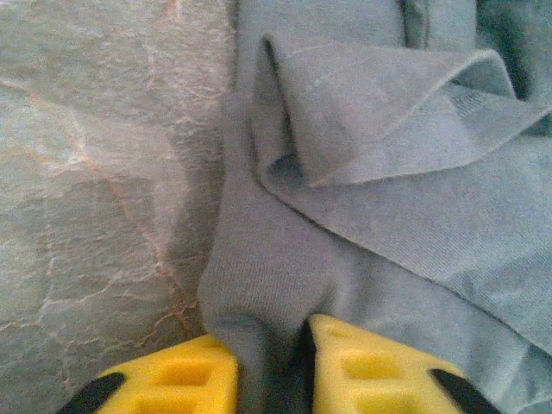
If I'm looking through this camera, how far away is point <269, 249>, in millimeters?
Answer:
It's 92 mm away.
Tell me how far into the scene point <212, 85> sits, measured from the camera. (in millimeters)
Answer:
107 mm from the camera.
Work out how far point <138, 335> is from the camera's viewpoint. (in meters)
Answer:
Roughly 0.095 m from the viewpoint.
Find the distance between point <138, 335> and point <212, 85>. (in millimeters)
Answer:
Somewhere around 78 mm.
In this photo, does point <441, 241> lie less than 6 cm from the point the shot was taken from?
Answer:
no
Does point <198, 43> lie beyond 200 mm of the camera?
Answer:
no
